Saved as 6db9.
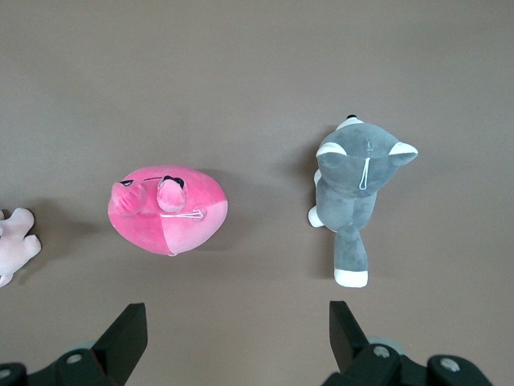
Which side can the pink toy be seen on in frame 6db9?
Left
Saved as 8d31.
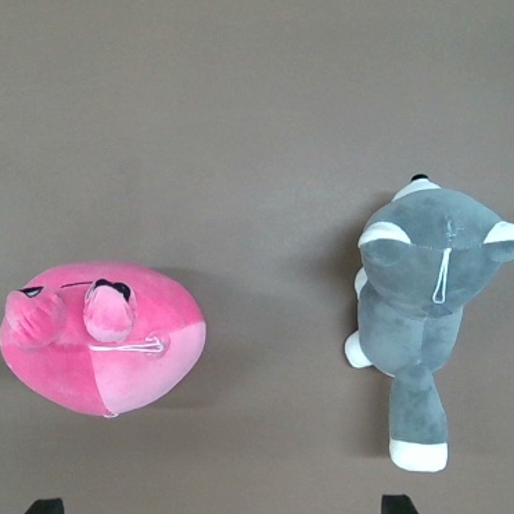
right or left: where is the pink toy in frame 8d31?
Left
